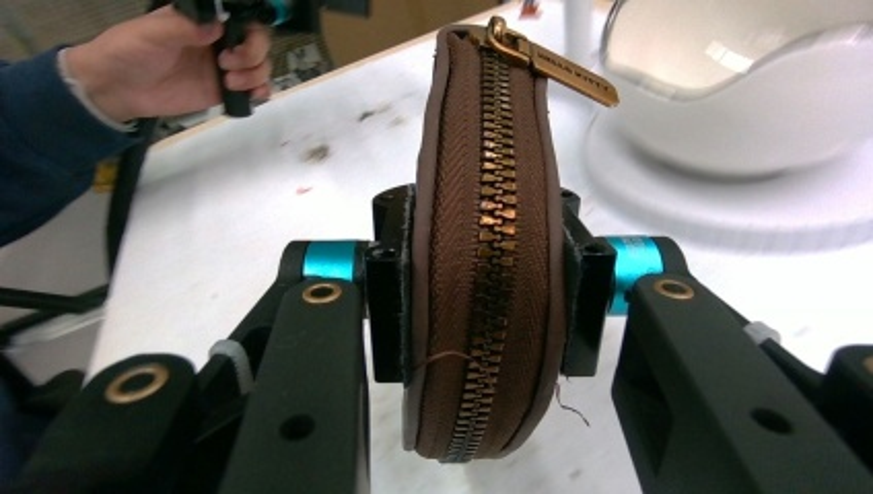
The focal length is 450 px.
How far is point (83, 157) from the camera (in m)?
0.34
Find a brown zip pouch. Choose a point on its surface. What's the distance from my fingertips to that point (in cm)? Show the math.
Where the fingertips would meet: at (471, 272), depth ≈ 11.2 cm
Brown zip pouch: at (489, 326), depth ≈ 8.0 cm
Forward = object depth - fingertip depth = 8.0 - 11.2 = -3.2 cm
Right of the fingertips ≈ 0.1 cm
Down from the fingertips ≈ 0.8 cm
Distance = √(forward² + right² + down²) = √((-3.2)² + 0.1² + 0.8²) = 3.3 cm
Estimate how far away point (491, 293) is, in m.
0.08
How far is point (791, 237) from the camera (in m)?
0.19
